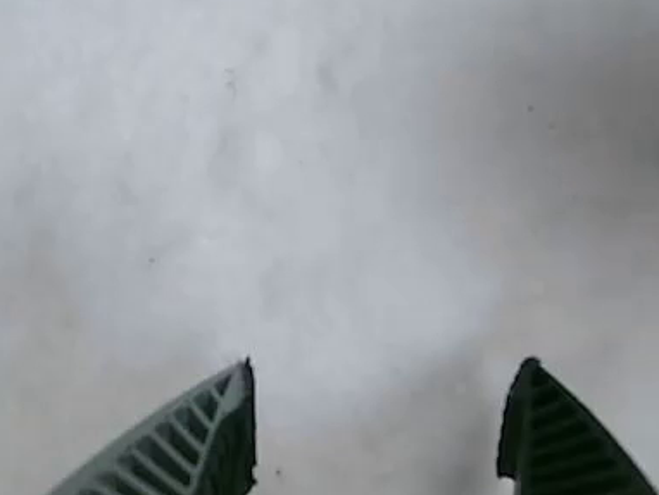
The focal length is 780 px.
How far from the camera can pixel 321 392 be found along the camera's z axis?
0.151 metres

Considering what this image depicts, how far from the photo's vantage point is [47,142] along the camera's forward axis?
184 millimetres

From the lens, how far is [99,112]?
18.0 centimetres

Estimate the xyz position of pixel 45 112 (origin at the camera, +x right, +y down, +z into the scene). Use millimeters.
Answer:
(-68, -32, 185)

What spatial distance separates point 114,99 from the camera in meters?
0.179

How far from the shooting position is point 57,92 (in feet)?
0.608

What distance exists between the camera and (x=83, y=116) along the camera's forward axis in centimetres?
18.2

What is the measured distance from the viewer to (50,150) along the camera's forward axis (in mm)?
183

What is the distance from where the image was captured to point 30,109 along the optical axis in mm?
187

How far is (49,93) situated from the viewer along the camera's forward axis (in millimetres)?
186
